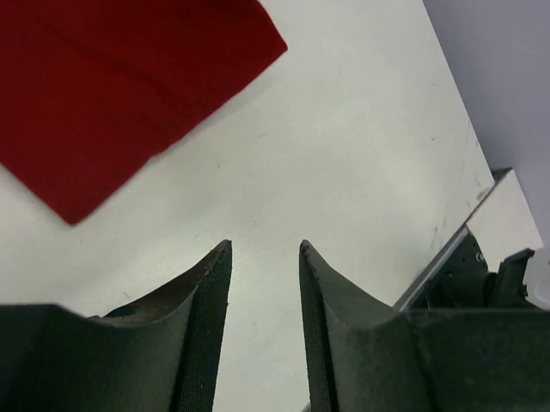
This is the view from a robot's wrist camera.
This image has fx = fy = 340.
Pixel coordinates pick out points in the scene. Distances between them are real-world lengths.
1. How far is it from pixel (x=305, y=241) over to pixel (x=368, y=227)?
102 millimeters
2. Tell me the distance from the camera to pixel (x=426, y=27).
The camera is 547 millimeters from pixel (x=426, y=27).
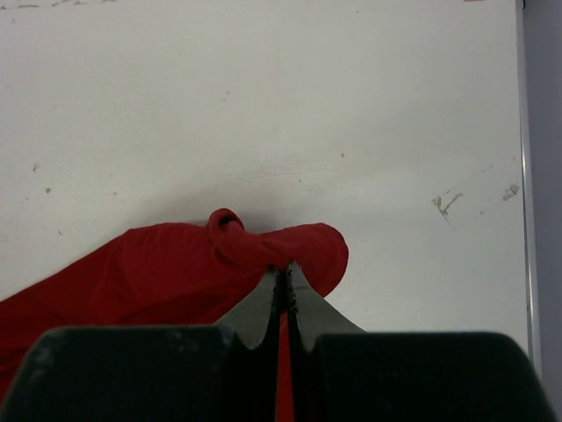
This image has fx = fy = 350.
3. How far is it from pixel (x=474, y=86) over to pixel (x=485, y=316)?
265 millimeters
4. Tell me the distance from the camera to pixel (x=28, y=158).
The camera is 364 millimeters from pixel (x=28, y=158).
